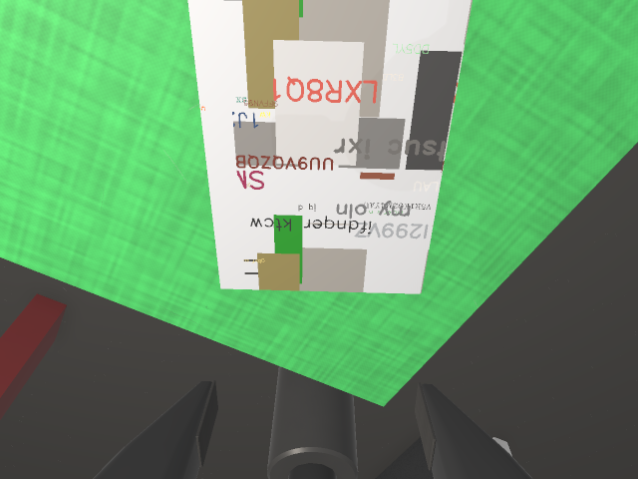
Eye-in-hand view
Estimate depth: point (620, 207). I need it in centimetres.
about 123.1 centimetres
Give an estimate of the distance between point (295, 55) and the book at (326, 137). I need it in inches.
about 2.0 inches
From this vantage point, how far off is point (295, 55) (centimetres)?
about 25.8 centimetres
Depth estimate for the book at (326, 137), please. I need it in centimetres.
about 28.2 centimetres
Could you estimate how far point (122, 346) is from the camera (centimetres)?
about 152.8 centimetres
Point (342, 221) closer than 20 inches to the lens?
yep
